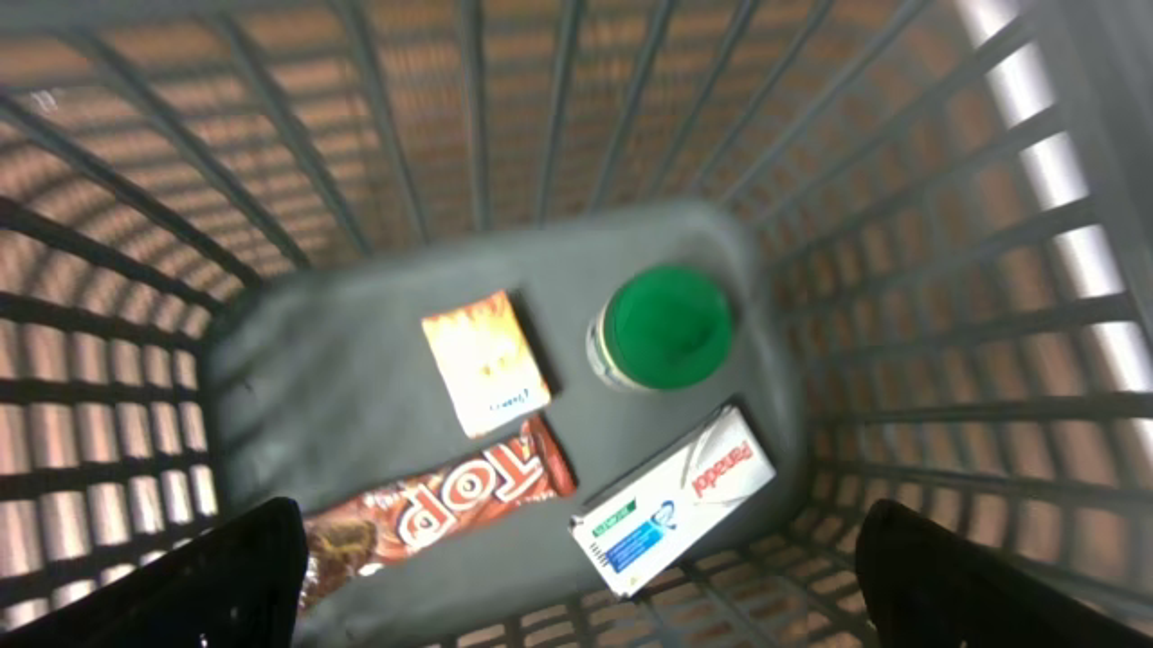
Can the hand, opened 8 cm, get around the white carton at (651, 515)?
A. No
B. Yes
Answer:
B.
